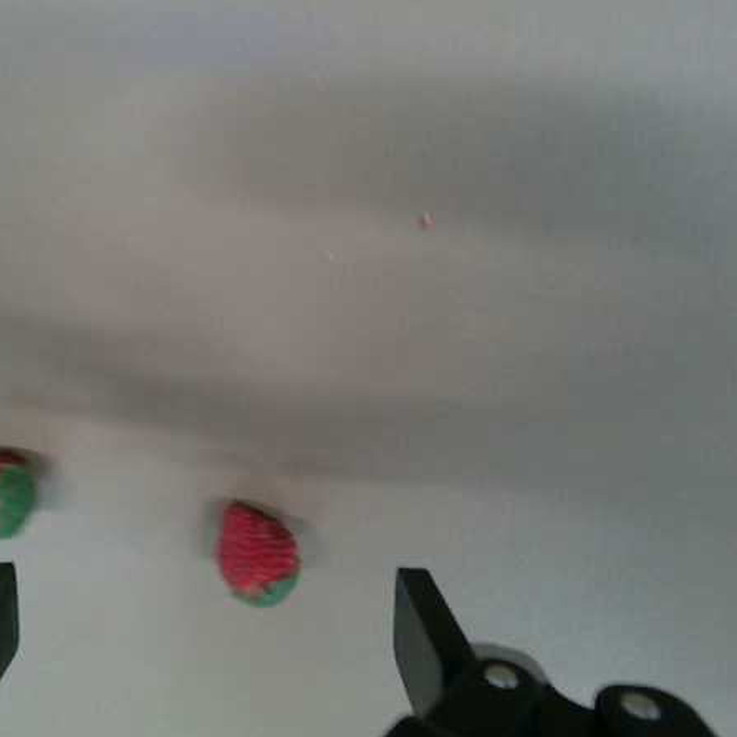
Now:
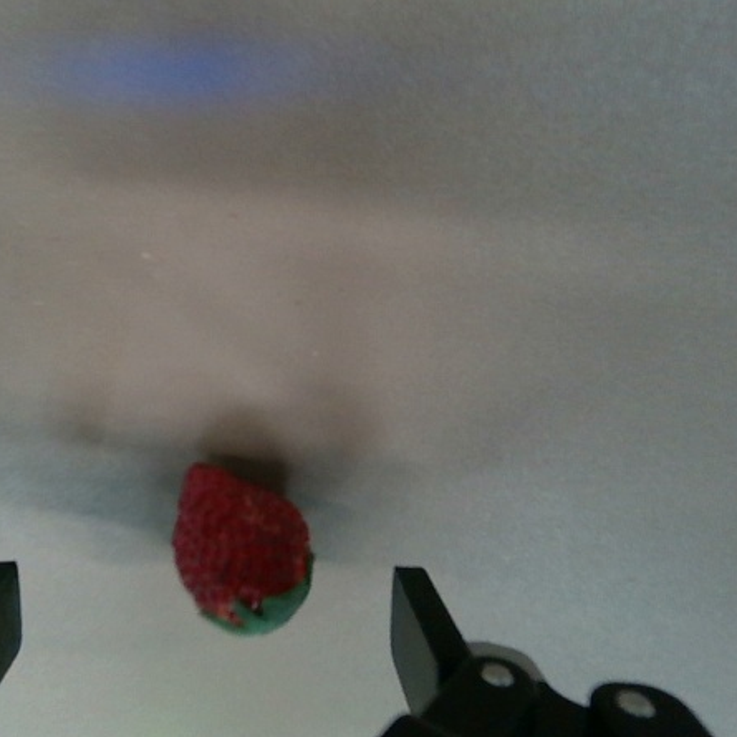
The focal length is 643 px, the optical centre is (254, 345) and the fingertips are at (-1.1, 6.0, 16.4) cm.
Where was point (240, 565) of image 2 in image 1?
[256, 563]
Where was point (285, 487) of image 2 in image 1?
[283, 519]
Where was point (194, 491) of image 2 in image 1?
[229, 518]
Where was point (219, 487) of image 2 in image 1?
[244, 517]
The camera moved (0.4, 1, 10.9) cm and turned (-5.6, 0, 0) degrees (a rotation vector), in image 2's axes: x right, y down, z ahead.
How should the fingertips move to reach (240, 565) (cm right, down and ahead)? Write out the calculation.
Same point in image 1: (256, 563)
Lens distortion: small
Without the rotation = (256, 563) rotated by (5.6, 0, 0) degrees = (256, 495)
Parallax in y = 495 − 565 = -70 px
Pixels from centre = 495 − 345 = 150 px
Depth = (focal length × move down − pixels from centre × move ahead) / parallax = (643 × 1 − 150 × 10.9) / (-70) = (643 − 1635) / (-70) = -992 / (-70) = 14.2 cm
Right of the camera = (x − centre x) × depth / focal length = (240 − 254) × 14.2 / 643 = -0.3 cm
Down from the camera = (y − centre y) × depth / focal length = (565 − 345) × 14.2 / 643 = 4.9 cm
From the fingertips = (right, down, depth) − fingertips = (-0.3, 4.9, 14.2) − (-1.1, 6.0, 16.4) = (0.8, -1.1, -2.2) cm
Between the fingers? maybe
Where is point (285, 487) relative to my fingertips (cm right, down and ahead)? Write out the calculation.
Same point in image 1: (283, 519)
Lens distortion: small
Without the rotation = (283, 519) rotated by (5.6, 0, 0) degrees = (282, 453)
Parallax in y = 453 − 487 = -34 px
Pixels from centre = 453 − 345 = 108 px
Depth = (focal length × move down − pixels from centre × move ahead) / parallax = (643 × 1 − 108 × 10.9) / (-34) = (643 − 1177.2) / (-34) = -534.2 / (-34) = 15.7 cm
Right of the camera = (x − centre x) × depth / focal length = (285 − 254) × 15.7 / 643 = 0.8 cm
Down from the camera = (y − centre y) × depth / focal length = (487 − 345) × 15.7 / 643 = 3.5 cm
From the fingertips = (right, down, depth) − fingertips = (0.8, 3.5, 15.7) − (-1.1, 6.0, 16.4) = (1.9, -2.5, -0.7) cm
Between the fingers? no
